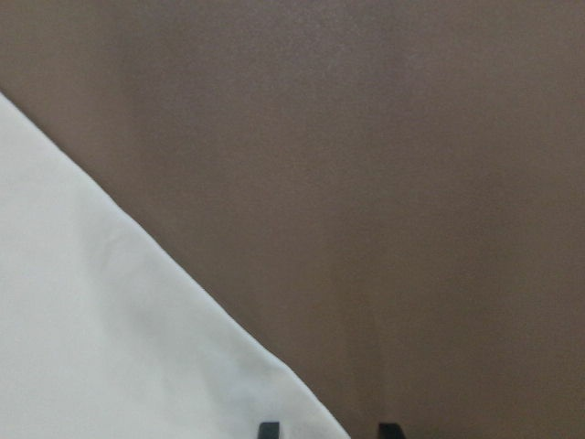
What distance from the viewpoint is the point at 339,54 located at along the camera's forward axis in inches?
6.17

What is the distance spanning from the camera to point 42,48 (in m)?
0.163

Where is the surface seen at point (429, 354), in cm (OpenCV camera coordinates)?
(5.0, 5.1, 15.7)

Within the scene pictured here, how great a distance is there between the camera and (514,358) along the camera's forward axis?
0.510 ft

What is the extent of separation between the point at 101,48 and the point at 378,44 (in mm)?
105

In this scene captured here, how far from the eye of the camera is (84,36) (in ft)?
0.532

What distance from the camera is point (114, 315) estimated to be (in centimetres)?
16.3

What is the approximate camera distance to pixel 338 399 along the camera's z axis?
0.160 metres

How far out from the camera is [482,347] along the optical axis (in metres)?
0.156

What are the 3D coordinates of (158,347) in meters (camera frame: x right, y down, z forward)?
(-0.052, 0.050, 0.162)

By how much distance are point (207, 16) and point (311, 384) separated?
14.4 centimetres

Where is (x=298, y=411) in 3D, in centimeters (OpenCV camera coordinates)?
(0.2, 7.2, 15.8)

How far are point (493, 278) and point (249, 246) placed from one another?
0.298 feet

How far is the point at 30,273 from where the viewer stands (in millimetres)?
164

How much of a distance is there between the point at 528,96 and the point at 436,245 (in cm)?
6.3

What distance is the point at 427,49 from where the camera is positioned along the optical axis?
15.5 cm

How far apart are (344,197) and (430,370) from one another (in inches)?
2.84

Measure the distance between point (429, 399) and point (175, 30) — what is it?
168 millimetres
